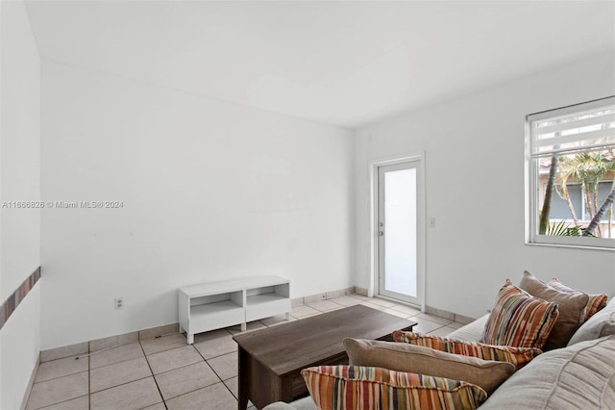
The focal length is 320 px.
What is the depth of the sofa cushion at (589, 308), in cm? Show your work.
Opposite edges: (552, 278), (589, 318)
True size ≈ 25.4 cm
Apparent size = √((589 − 552)² + (318 − 278)²) = 54 px
Depth = focal length × true size / apparent size = 320 × 25.4 / 54 = 150.5 cm
